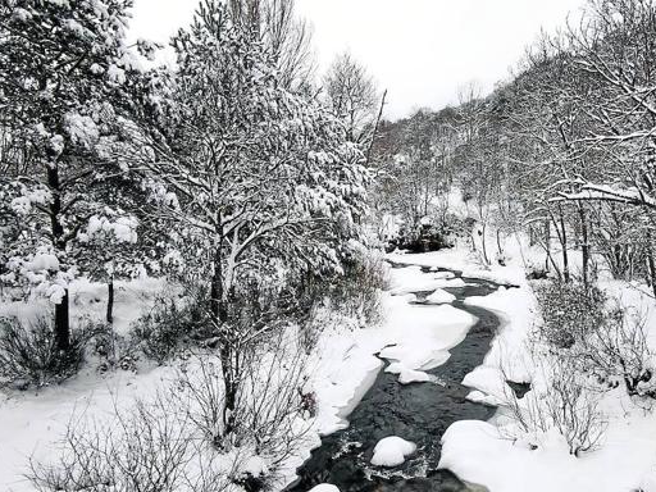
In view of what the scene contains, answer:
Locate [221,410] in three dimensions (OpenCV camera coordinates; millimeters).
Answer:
(-1540, 2387, 6047)

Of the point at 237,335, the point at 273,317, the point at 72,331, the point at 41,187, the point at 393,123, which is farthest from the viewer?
the point at 393,123

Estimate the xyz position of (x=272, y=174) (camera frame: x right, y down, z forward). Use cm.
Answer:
(-113, -146, 851)

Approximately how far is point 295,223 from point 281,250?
1180 mm

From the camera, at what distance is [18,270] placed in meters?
6.72

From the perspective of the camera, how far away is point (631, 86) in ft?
20.1

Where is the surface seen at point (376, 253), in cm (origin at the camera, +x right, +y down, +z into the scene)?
(220, 32, 1848)

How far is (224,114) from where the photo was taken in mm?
8430

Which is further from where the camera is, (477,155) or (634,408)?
(477,155)

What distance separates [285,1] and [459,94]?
3203 cm

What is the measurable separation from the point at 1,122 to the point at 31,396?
4.51 m

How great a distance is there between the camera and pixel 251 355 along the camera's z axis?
235 inches

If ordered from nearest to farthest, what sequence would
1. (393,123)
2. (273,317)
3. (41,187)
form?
(41,187) → (273,317) → (393,123)

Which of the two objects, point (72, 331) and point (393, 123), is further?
point (393, 123)

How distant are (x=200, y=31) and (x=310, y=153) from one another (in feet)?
11.0

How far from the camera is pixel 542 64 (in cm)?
1371

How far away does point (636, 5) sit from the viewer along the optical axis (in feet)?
24.1

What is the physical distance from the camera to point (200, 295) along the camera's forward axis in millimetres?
10622

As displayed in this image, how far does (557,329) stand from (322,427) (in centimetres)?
582

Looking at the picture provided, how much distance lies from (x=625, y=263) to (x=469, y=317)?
534 centimetres

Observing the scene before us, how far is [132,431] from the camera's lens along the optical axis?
20.0ft

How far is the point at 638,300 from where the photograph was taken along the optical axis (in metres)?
9.07
